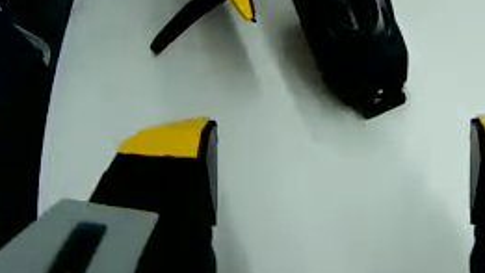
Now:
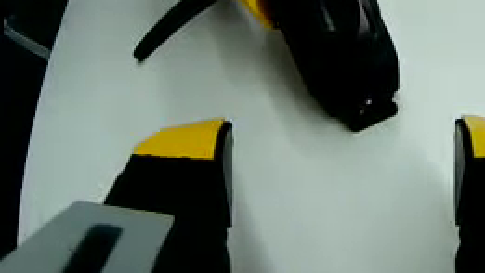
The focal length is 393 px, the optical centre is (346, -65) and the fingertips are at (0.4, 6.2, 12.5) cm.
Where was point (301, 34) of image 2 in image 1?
[321, 31]
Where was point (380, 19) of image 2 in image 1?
[392, 17]
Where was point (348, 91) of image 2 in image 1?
[364, 86]
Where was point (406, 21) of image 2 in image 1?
[414, 16]
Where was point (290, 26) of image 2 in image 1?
[310, 24]
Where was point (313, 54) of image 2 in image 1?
[330, 49]
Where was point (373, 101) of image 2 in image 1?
[385, 91]
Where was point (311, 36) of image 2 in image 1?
[331, 33]
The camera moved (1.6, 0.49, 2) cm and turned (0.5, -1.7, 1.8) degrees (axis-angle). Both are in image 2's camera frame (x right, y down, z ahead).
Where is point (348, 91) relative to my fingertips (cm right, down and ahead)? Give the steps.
Same point in image 1: (364, 86)
Lens distortion: small
Corrected for the turn = (364, 86) rotated by (-0.5, 1.7, -1.8) degrees = (381, 89)
Shift in x = 381 - 348 = 33 px
Pixels from centre = 381 - 346 = 35 px
Depth = (focal length * move right - pixels from centre * move ahead) / shift = (393 * 1.6 - 35 * 2) / 33 = (628.8 - 70) / 33 = 558.8 / 33 = 16.9 cm
Right of the camera ≈ 0.1 cm
Down from the camera ≈ 7.1 cm
From the fingertips = (right, down, depth) - fingertips = (0.1, 7.1, 16.9) - (0.4, 6.2, 12.5) = (-0.3, 0.9, 4.4) cm
Between the fingers? no
